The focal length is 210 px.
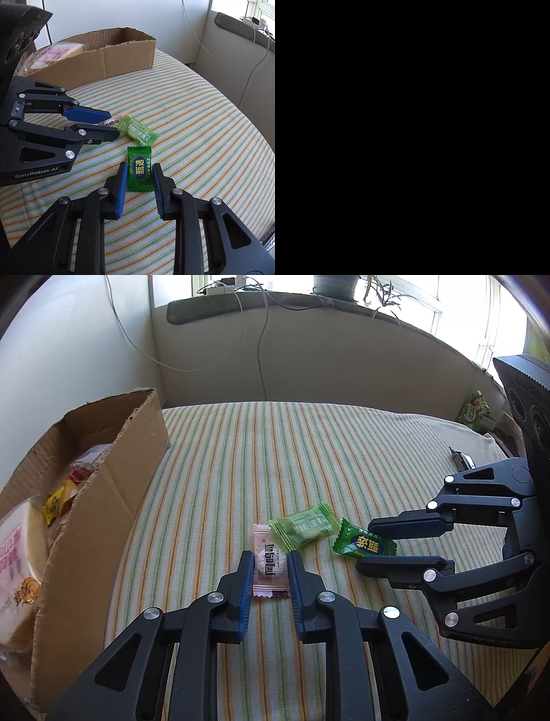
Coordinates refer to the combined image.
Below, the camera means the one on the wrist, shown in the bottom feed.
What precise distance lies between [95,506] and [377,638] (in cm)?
14.6

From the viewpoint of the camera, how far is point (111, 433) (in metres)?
0.179

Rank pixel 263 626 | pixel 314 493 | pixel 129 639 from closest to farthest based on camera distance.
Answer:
pixel 129 639
pixel 263 626
pixel 314 493

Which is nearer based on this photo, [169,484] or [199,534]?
[199,534]

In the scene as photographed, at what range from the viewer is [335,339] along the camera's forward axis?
1.378 feet

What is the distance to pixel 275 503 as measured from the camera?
0.494ft

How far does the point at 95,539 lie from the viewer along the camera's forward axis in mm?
86

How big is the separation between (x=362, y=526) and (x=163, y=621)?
0.442 feet

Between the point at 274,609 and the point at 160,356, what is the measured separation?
0.641m

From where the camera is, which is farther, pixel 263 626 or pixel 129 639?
pixel 263 626

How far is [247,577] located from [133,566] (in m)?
0.082

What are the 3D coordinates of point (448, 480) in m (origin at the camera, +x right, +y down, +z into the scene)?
(0.121, -0.015, 0.106)

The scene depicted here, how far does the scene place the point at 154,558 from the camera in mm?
119

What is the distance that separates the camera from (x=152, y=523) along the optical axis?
135mm

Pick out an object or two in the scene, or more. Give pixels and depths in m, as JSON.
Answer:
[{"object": "torn brown cardboard box", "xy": [103, 515], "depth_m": 0.094}, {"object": "pale green candy wrapper", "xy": [304, 531], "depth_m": 0.128}, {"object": "dark green candy packet", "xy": [362, 544], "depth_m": 0.124}, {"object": "pink-wrapped candy", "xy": [270, 566], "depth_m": 0.117}, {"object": "striped cloth-covered bench", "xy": [241, 467], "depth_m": 0.172}]

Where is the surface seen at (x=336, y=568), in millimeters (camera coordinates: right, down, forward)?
(40, 40, 121)

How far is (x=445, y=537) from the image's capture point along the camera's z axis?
13.4cm

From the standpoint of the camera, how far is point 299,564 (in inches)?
4.09
